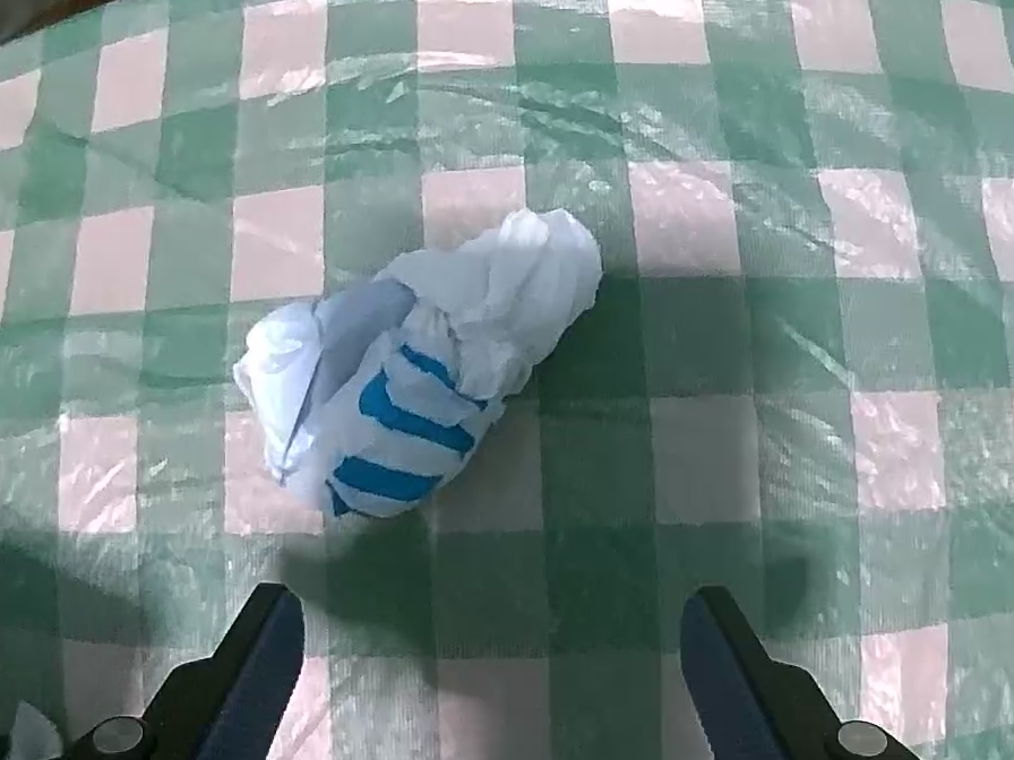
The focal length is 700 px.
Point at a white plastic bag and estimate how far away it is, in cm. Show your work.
Pixel: (375, 389)
Endpoints: (391, 262), (472, 450)
Size in pixels = √((472 − 391)² + (450 − 262)²) = 205 px
Physical size ≈ 4.5 cm
Depth = focal length × physical size ÷ size in pixels = 700 × 4.5 ÷ 205 = 15.4 cm
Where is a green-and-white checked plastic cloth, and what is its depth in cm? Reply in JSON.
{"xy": [934, 359], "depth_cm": 17.6}
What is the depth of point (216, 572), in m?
0.185
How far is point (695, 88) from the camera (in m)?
0.186
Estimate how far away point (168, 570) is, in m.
0.185
